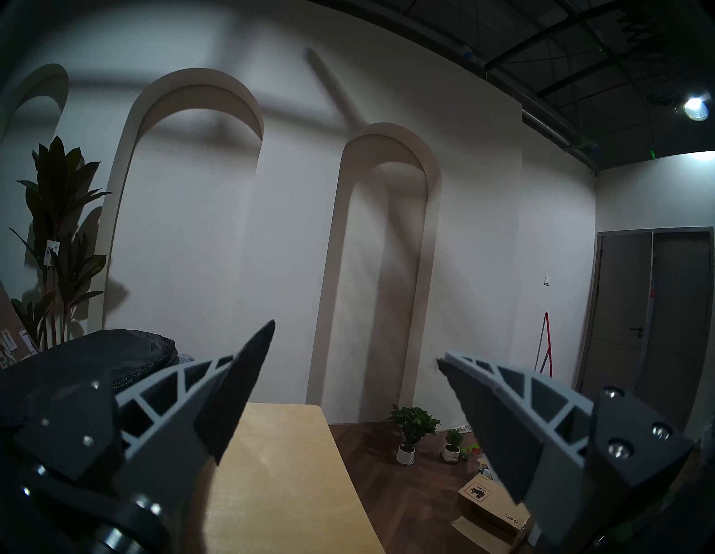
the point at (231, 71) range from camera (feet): 4.8
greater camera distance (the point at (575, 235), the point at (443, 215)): point at (575, 235)
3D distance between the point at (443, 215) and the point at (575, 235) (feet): 6.9
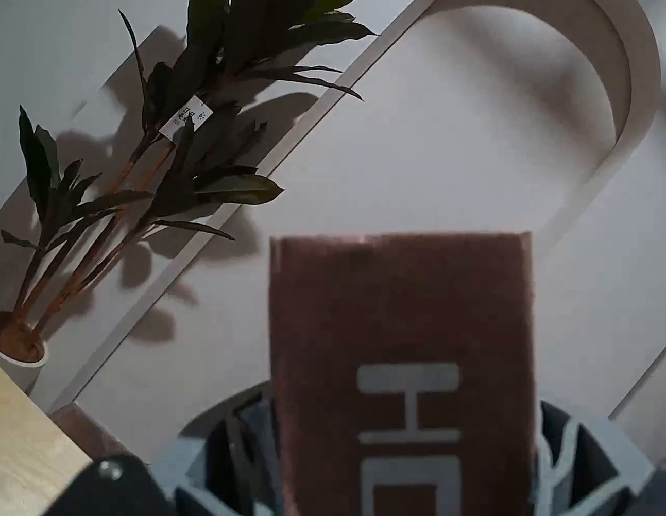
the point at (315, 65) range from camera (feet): 4.6
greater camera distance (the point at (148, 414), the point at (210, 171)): point at (148, 414)
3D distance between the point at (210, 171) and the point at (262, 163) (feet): 0.5
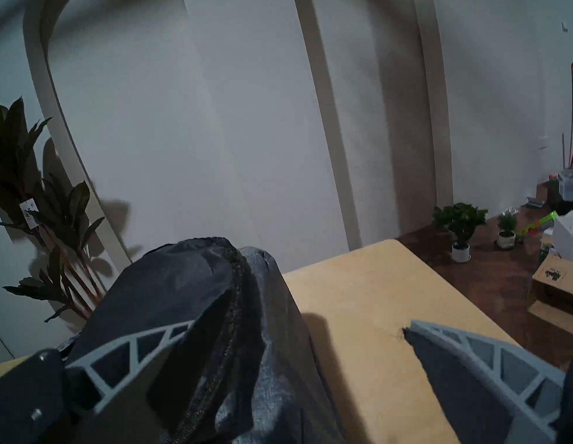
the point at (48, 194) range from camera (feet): 4.1
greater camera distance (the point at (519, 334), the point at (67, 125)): point at (67, 125)
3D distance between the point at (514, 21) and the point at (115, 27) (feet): 7.7
